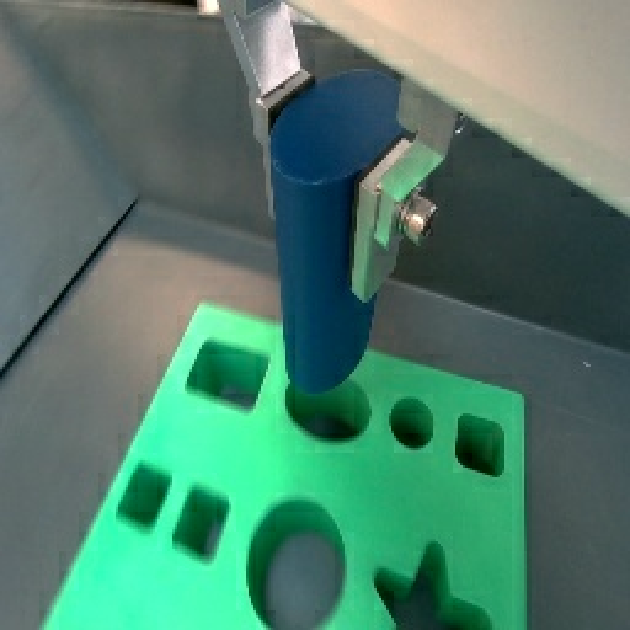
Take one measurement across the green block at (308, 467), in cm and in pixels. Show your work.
Physical size ≈ 23.8 cm
Edge pixels: (121, 467), (522, 467)
Size in pixels = 522 − 121 = 401 px
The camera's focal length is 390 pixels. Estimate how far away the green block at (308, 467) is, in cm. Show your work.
Depth = focal length × physical size / size in pixels = 390 × 23.8 / 401 = 23.1 cm
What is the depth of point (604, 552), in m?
0.235
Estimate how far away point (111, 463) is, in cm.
29.1
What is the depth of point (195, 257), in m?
0.395
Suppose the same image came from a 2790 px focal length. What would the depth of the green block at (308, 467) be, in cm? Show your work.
Depth = focal length × physical size / size in pixels = 2790 × 23.8 / 401 = 165.6 cm
